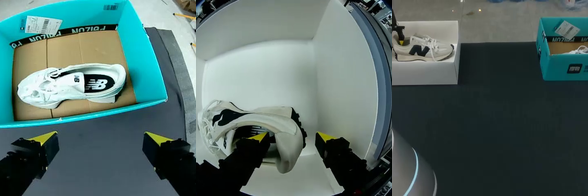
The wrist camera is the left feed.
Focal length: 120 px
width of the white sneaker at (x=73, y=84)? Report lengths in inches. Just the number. 3.0
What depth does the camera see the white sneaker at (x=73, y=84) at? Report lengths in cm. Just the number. 25.4
